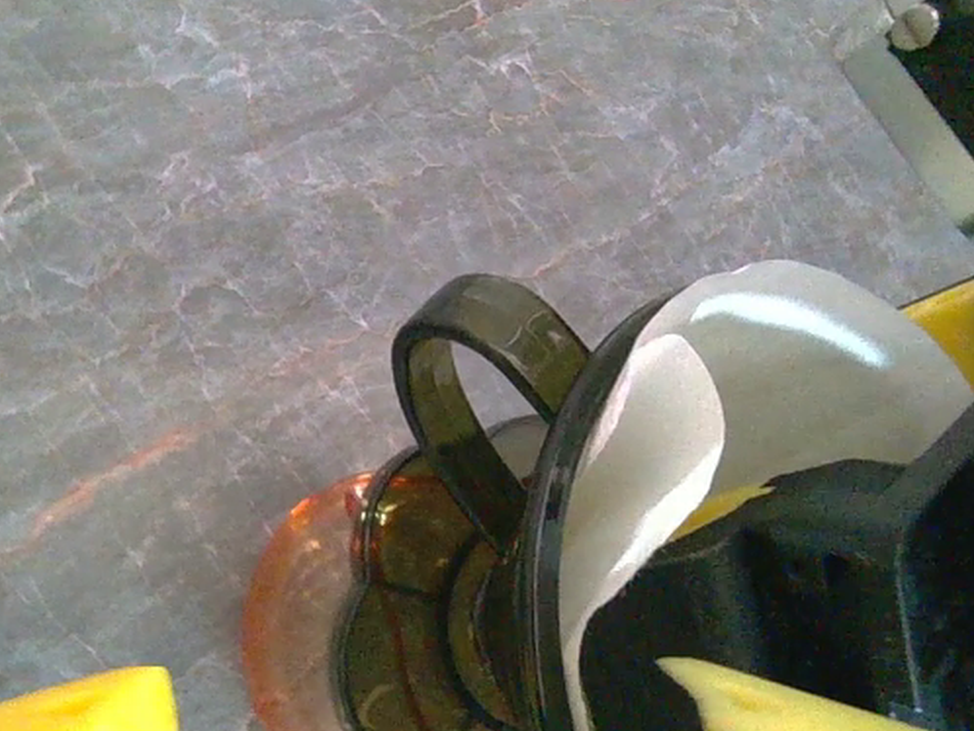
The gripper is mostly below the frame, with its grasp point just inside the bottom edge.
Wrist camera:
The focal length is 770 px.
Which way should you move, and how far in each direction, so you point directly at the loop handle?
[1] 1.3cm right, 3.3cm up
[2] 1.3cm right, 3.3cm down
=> [1]
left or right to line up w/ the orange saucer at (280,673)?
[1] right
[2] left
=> [2]
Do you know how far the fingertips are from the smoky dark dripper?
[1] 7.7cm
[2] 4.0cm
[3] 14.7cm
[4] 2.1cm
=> [1]
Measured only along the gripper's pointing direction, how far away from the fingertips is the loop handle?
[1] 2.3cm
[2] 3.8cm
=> [2]
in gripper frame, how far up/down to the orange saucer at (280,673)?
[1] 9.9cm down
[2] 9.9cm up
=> [1]
